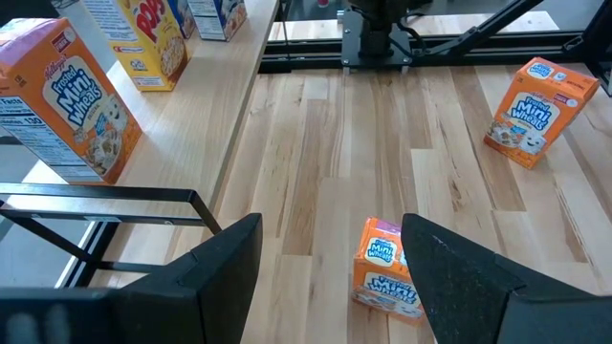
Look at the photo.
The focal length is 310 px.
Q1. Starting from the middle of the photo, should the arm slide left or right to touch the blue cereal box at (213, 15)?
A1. Left.

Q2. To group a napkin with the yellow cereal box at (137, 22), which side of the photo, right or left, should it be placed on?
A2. Left.

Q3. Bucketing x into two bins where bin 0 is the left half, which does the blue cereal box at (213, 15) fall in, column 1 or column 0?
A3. Column 0.

